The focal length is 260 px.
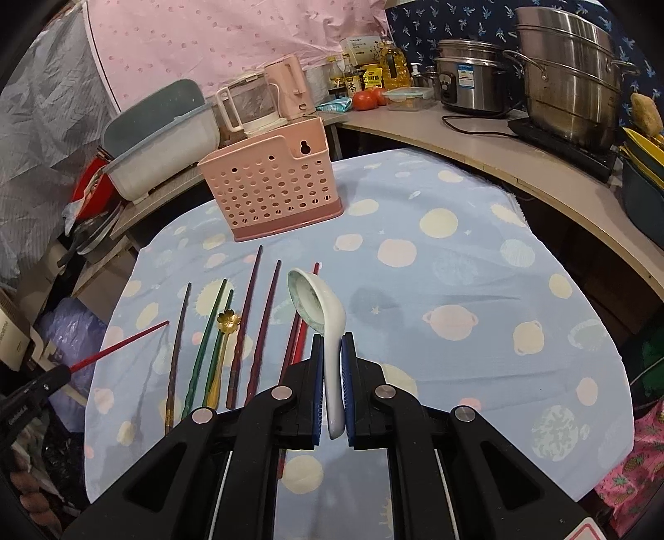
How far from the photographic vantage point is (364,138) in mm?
776

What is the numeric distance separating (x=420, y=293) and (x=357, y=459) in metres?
0.170

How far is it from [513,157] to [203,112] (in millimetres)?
809

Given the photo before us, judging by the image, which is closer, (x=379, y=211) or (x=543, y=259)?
(x=543, y=259)

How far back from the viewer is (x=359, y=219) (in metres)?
0.365

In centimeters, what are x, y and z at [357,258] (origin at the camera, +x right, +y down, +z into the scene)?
(2.8, -2.6, 31.0)

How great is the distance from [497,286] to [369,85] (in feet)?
3.380

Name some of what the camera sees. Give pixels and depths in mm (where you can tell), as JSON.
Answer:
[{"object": "white ceramic spoon", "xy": [319, 305]}, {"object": "counter", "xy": [477, 138], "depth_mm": 457}, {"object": "rice cooker", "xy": [468, 78], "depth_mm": 498}]

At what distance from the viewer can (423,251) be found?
29.3 cm

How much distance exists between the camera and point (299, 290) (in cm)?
16.3

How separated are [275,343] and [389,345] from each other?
0.112m

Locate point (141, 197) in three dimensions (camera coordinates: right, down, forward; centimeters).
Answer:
(-62.2, -26.4, 63.2)

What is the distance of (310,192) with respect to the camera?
361 millimetres

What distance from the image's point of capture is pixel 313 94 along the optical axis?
938 mm

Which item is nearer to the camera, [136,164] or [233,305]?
[233,305]

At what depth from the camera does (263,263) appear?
347 millimetres

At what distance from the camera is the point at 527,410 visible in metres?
0.145

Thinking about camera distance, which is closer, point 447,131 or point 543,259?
point 543,259
